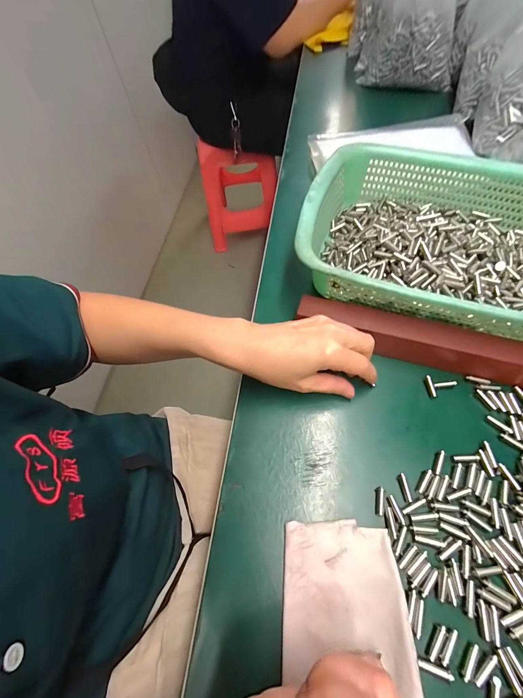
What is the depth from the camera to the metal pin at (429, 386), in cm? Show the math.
Edge pixels: (425, 375), (434, 398)
Physical span parallel to the image plane ≈ 2.3 cm
Apparent span = sqrt((434 - 425)^2 + (398 - 375)^2) = 25 px
Focal length ≈ 300 px
Depth = focal length * physical span / apparent span = 300 * 2.3 / 25 = 27.6 cm
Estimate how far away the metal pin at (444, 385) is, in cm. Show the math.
Edge pixels: (434, 386), (457, 383)
Physical span parallel to the image plane ≈ 2.2 cm
Apparent span = sqrt((457 - 434)^2 + (386 - 383)^2) = 23 px
Depth = focal length * physical span / apparent span = 300 * 2.2 / 23 = 28.7 cm
